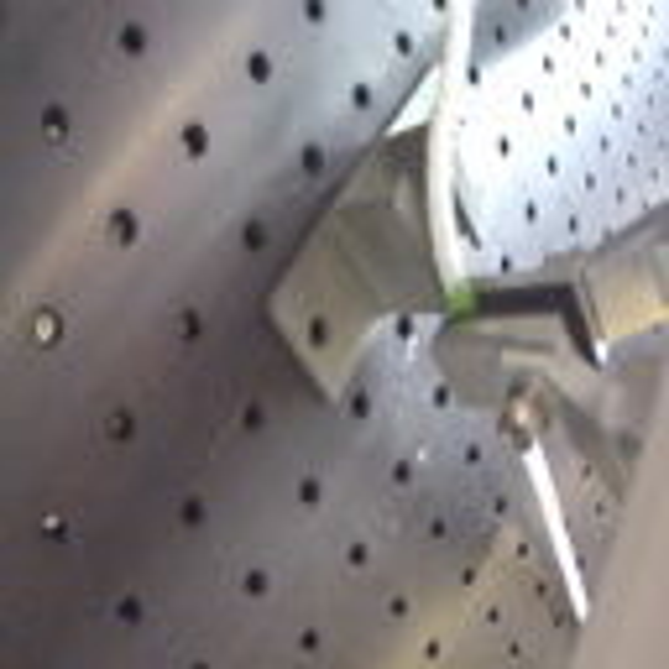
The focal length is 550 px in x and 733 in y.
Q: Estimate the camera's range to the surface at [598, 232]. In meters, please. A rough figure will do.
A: 0.24 meters
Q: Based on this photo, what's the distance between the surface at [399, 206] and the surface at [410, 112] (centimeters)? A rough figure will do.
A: 4 centimeters
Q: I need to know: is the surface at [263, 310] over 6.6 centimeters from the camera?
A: yes
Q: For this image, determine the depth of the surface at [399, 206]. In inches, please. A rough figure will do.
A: 5 inches
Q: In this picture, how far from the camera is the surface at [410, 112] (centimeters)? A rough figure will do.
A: 16 centimeters
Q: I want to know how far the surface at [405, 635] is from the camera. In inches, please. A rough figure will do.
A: 7 inches
